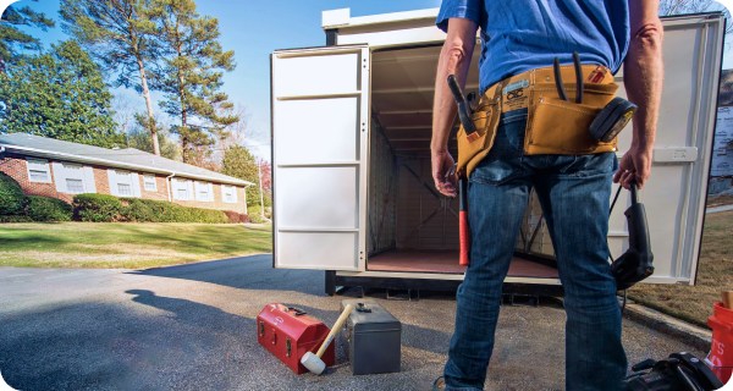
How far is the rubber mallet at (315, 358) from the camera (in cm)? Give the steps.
Endpoints: (354, 307), (303, 366)
Actual size ≈ 39.8 cm
Size in pixels = √((354 - 303)² + (366 - 307)²) = 78 px
Focal length ≈ 280 px
Distance = focal length · actual size / size in pixels = 280 · 39.8 / 78 = 142.9 cm
